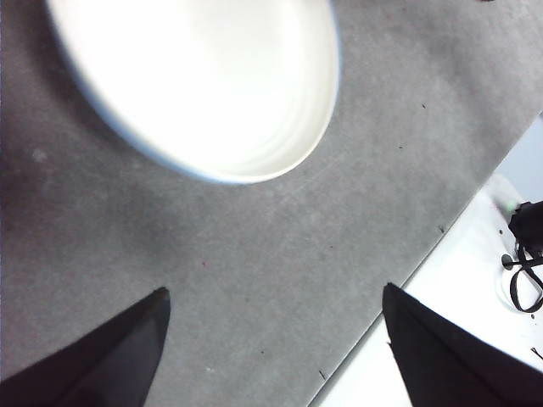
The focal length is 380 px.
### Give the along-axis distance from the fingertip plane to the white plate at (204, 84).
About 21.5 cm

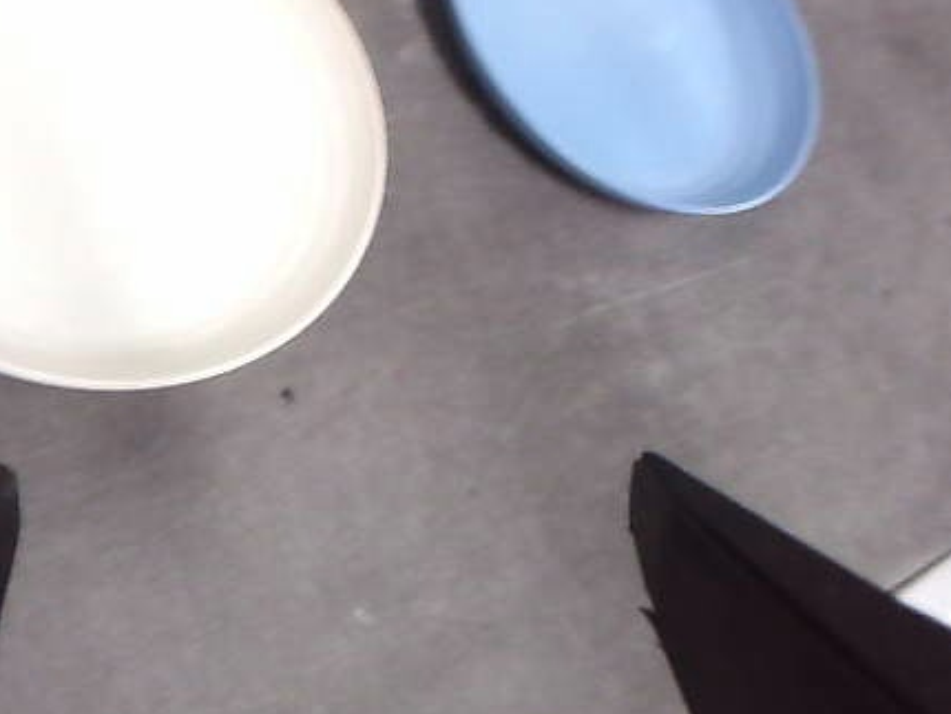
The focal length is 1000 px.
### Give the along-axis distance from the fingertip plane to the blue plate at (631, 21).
About 37.9 cm

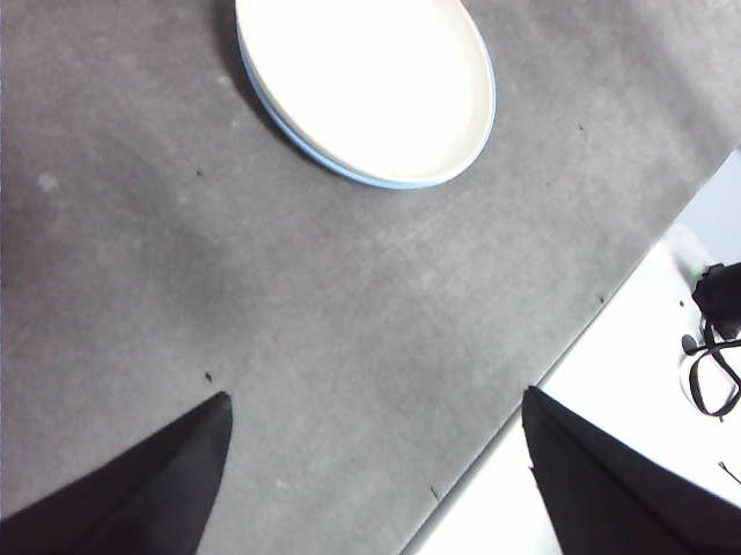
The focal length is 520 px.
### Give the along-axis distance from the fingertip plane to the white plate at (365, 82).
About 31.2 cm

